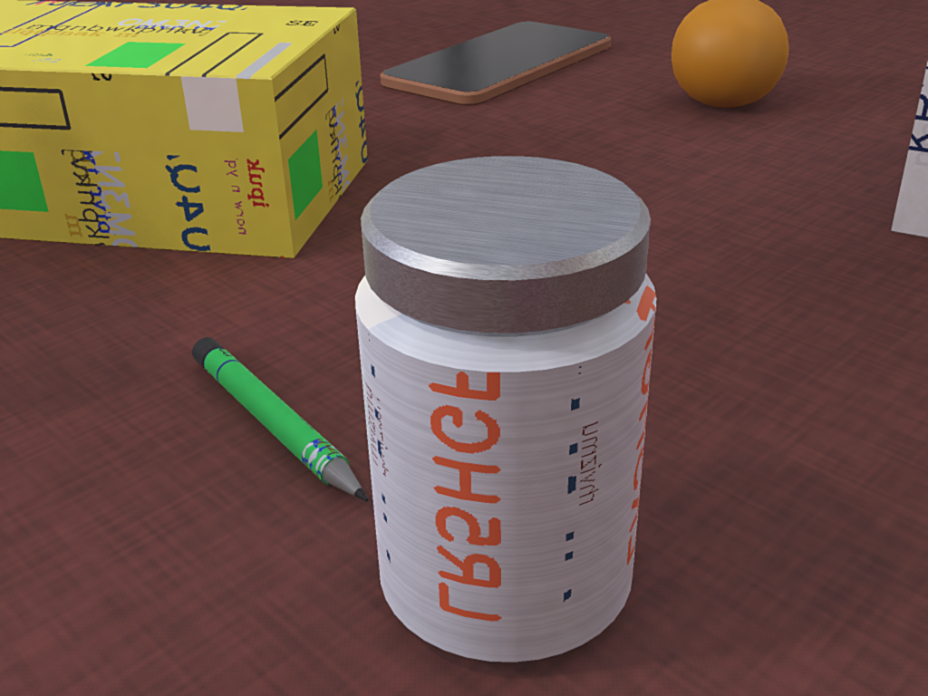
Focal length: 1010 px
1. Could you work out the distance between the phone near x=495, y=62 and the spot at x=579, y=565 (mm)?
473 mm.
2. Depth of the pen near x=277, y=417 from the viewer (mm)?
309 mm.
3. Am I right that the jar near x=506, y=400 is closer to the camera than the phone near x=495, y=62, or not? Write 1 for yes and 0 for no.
1
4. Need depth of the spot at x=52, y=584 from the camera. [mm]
263 mm.
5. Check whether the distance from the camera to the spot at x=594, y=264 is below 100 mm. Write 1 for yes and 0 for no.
0
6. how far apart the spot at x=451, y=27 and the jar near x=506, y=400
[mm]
606 mm.
